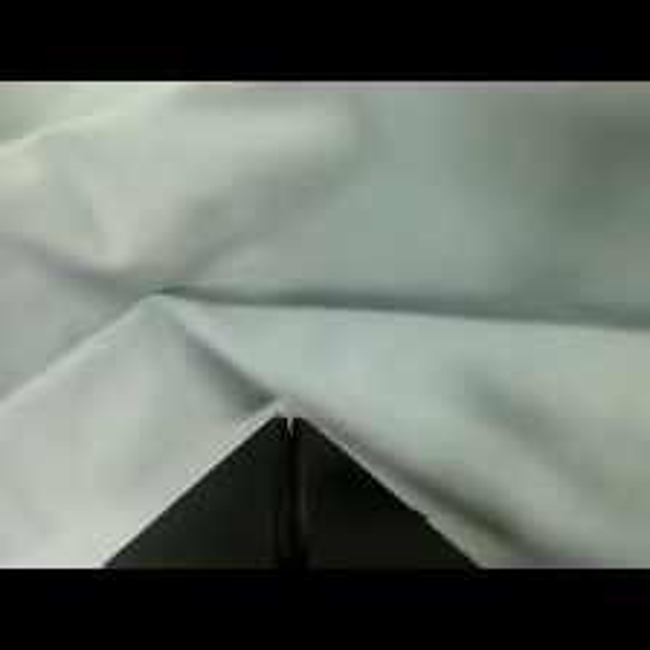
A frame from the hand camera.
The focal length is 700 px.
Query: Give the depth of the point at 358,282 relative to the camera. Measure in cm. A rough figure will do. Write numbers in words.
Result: Twenty-six centimetres.
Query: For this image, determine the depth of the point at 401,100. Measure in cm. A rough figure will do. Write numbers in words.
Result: Twenty-four centimetres.
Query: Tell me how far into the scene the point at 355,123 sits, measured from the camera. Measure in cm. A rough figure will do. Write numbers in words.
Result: Twenty-four centimetres.
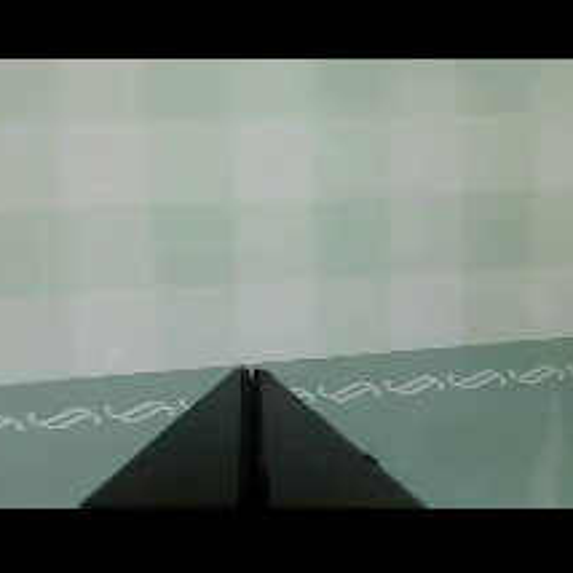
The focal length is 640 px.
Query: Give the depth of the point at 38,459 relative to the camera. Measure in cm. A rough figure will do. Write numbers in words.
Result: Twenty-nine centimetres.
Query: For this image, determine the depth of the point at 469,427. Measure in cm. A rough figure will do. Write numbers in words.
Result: Thirty-four centimetres.
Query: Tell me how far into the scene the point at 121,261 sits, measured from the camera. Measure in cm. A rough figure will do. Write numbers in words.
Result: Twenty-nine centimetres.
